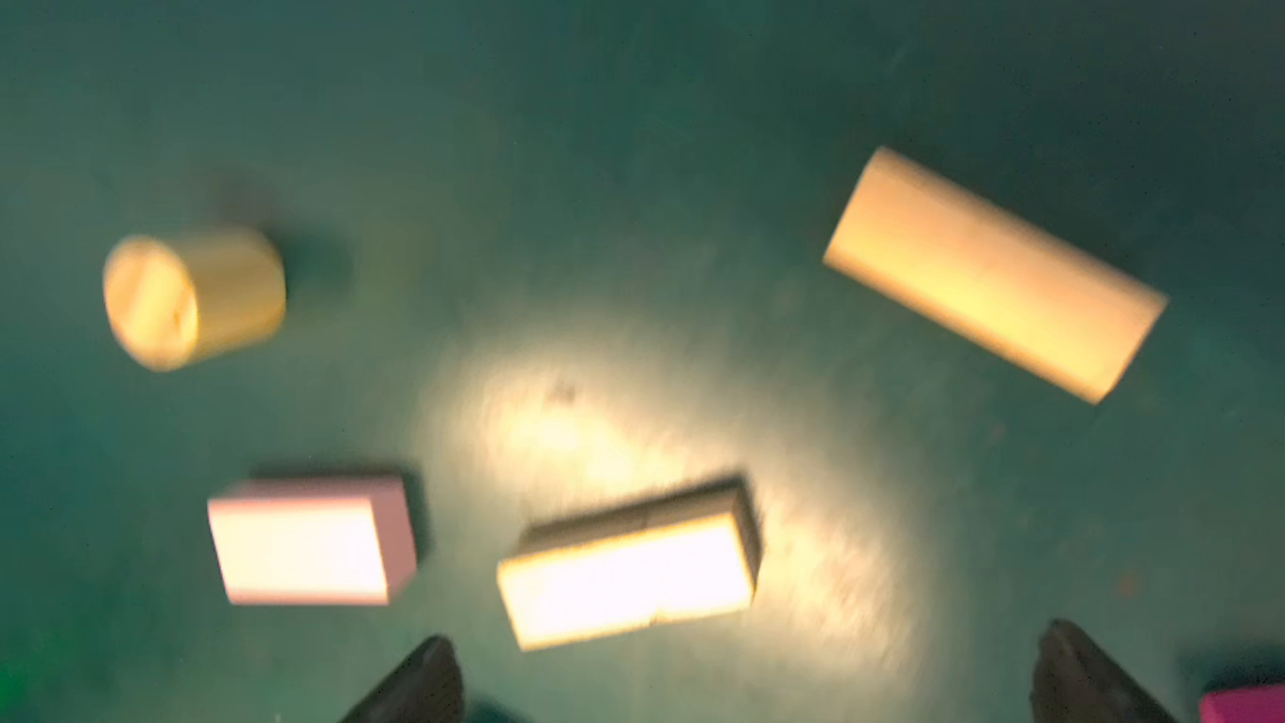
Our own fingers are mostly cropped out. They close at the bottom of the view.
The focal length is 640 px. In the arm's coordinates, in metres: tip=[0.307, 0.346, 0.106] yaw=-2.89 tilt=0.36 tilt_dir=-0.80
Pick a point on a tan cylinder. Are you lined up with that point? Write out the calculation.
Tan cylinder: at (192, 290)
Going straight down, the gripper lands at: (783, 440)
Gap right in the picture ≈ -0.159 m
Gap up in the picture ≈ 0.041 m
Picture right, in the arm's axes = (cos(yaw), sin(yaw)) = (cos(-2.89), sin(-2.89)) = (-0.969, -0.249)
Picture up, in the arm's axes = (-sin(yaw), cos(yaw)) = (0.249, -0.969)
Move = gap right × picture right + gap up × picture up = -0.159 × (-0.969, -0.249) + 0.041 × (0.249, -0.969) = (0.164, 0.000) m
New position = tip + move = (0.307, 0.346) + (0.164, 0.000) = (0.471, 0.346) m
Length of the move = √(0.164² + 0.000²) = 0.164 m
Lined up (within 0.02 m)? 0.164 ≥ 0.02, so no
